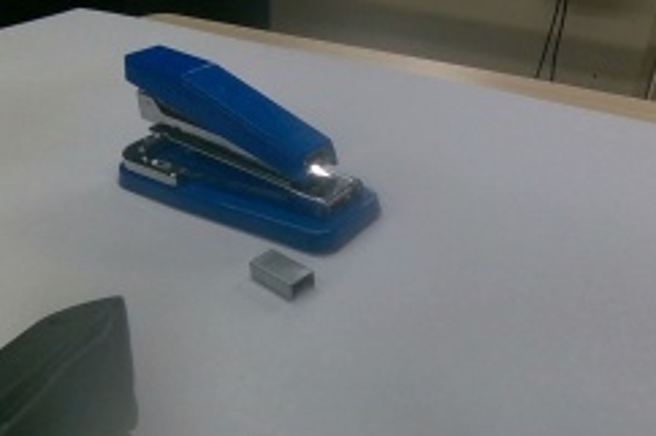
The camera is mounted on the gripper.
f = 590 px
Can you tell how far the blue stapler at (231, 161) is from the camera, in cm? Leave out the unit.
27.0
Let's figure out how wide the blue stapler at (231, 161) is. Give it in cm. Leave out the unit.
5.8
